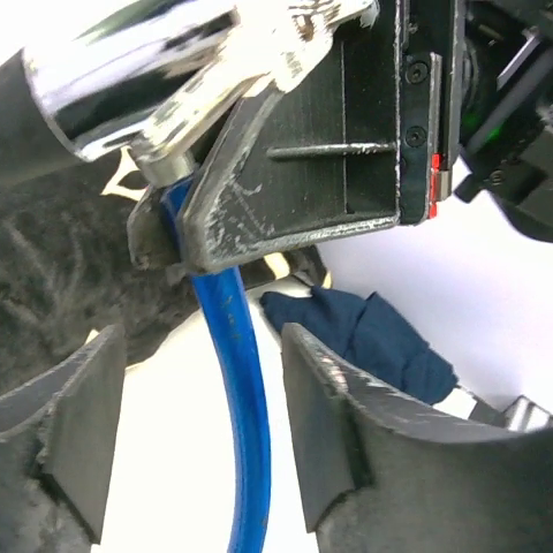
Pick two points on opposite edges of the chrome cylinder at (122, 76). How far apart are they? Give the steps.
Physical size ≈ 4.1 cm
Edges: (41, 111), (227, 33)
Size in pixels = √((227 − 41)² + (111 − 33)²) = 202 px
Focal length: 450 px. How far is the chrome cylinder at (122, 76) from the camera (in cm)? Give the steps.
Depth = focal length × physical size ÷ size in pixels = 450 × 4.1 ÷ 202 = 9.1 cm
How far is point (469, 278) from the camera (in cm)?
66.0
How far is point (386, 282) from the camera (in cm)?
75.4
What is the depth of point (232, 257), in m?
0.105
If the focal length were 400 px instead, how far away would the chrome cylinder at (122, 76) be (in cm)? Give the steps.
Depth = focal length × physical size ÷ size in pixels = 400 × 4.1 ÷ 202 = 8.1 cm
